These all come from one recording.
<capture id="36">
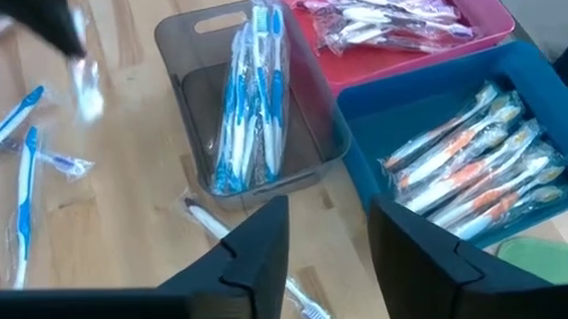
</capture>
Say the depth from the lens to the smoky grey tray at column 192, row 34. In camera coordinates, the smoky grey tray at column 192, row 34 has a depth of 38.5 cm.
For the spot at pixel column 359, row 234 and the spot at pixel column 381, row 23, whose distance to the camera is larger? Seen from the camera, of the spot at pixel column 359, row 234 and the spot at pixel column 381, row 23 the further one is the spot at pixel column 381, row 23.
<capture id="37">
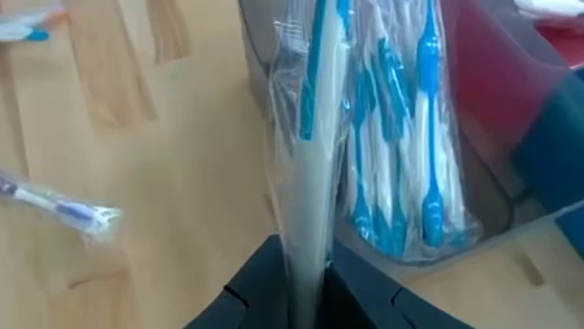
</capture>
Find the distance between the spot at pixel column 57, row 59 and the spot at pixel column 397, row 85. The distance of the spot at pixel column 57, row 59 from the spot at pixel column 397, row 85 is about 24.1 cm.
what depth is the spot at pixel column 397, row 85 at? Relative to the camera, the spot at pixel column 397, row 85 sits at a depth of 23.7 cm.
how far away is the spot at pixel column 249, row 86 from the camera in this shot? The z-distance from the camera to the spot at pixel column 249, row 86 is 30.3 cm.
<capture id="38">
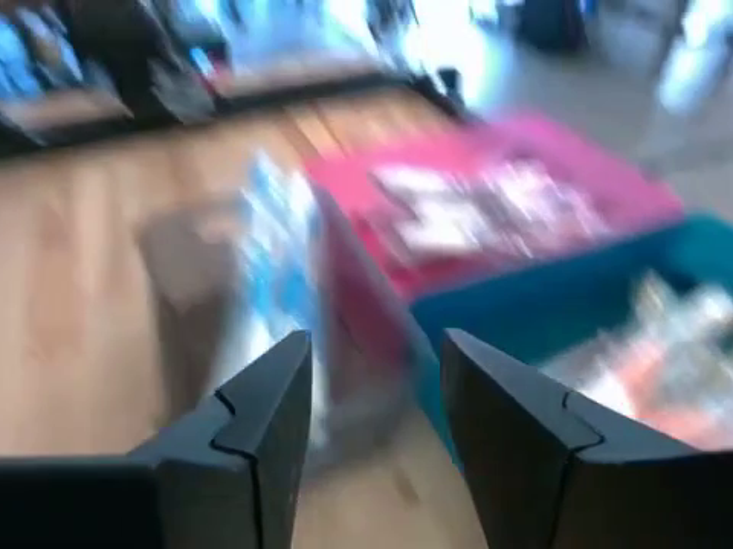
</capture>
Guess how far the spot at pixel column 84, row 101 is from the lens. The spot at pixel column 84, row 101 lies at roughly 64.4 cm from the camera.
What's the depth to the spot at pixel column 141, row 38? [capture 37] The spot at pixel column 141, row 38 has a depth from the camera of 32.0 cm.
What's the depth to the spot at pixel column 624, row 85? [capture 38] In camera coordinates, the spot at pixel column 624, row 85 has a depth of 292.2 cm.
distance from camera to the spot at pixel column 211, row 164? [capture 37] Relative to the camera, the spot at pixel column 211, row 164 sits at a depth of 26.9 cm.
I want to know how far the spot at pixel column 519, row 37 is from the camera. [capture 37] The depth of the spot at pixel column 519, row 37 is 24.0 cm.
